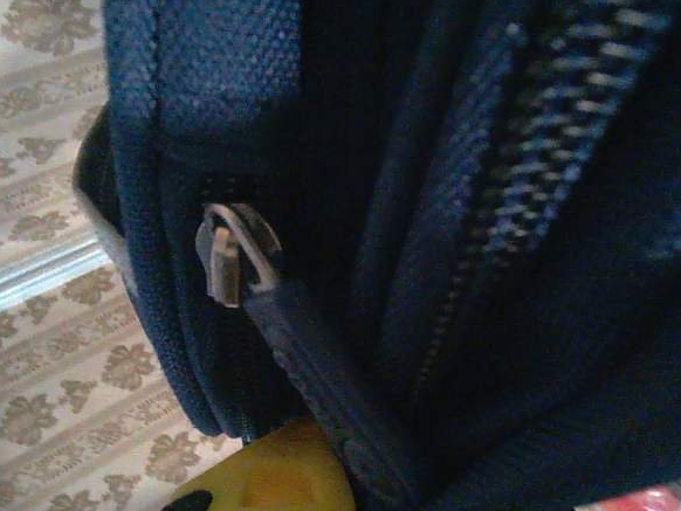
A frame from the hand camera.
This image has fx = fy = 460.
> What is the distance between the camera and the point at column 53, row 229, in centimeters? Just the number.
62.9
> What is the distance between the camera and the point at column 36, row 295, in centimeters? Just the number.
66.9
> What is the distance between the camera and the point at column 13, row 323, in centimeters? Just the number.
65.2
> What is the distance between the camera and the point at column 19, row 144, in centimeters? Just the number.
47.5
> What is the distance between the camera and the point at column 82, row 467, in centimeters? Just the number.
60.8
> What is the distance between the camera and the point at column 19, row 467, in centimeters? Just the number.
59.8
